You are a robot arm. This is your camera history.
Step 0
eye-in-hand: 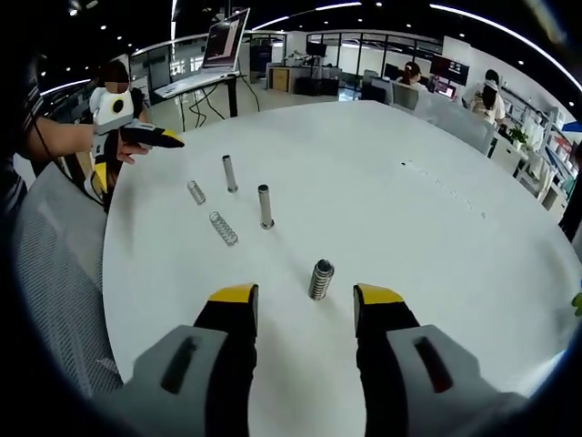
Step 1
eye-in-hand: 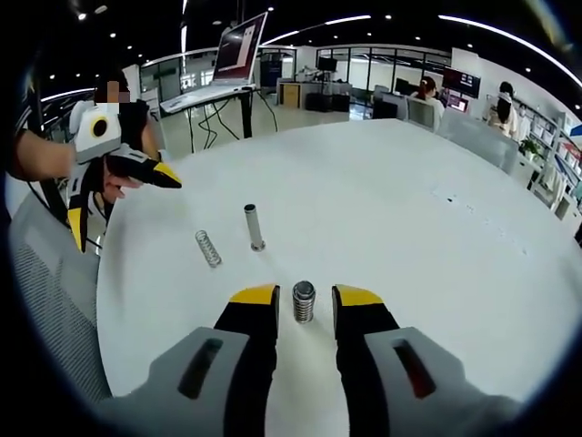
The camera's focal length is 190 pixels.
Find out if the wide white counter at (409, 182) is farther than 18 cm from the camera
yes
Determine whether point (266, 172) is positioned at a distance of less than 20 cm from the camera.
no
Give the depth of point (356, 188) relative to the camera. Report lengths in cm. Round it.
35 cm
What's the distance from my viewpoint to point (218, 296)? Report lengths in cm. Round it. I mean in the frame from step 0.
9 cm
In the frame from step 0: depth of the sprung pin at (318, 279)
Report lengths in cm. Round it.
15 cm
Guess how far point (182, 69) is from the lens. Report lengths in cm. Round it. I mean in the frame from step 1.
338 cm
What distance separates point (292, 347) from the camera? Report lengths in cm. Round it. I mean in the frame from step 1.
13 cm
